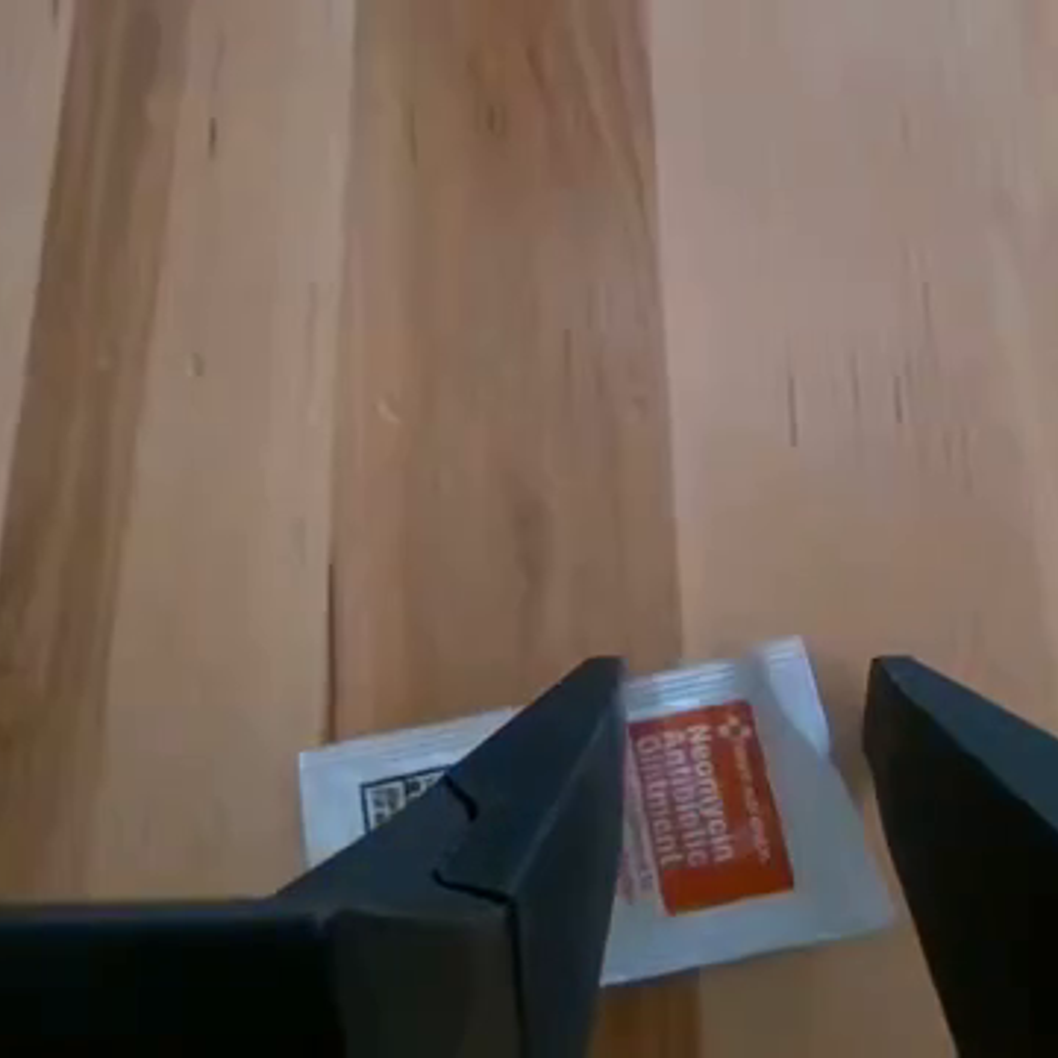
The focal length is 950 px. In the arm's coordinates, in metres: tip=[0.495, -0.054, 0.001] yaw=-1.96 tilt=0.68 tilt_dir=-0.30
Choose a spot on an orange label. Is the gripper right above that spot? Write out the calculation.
Orange label: at (706, 809)
Spot straight below the gripper: (762, 693)
Error right in the image ≈ -0.006 m
Error up in the image ≈ -0.012 m
Image right, in the arm's axes = (cos(yaw), sin(yaw)) = (cos(-1.96), sin(-1.96)) = (-0.379, -0.925)
Image up, in the arm's axes = (-sin(yaw), cos(yaw)) = (0.925, -0.379)
Move = error right · image right + error up · image up = -0.006 · (-0.379, -0.925) + (-0.012) · (0.925, -0.379) = (-0.009, 0.010) m
New position = tip + move = (0.495, -0.054) + (-0.009, 0.010) = (0.486, -0.044) m
Length of the move = √((-0.009)² + 0.010²) = 0.013 m
Lined up (within 0.02 m)? 0.013 < 0.02, so yes
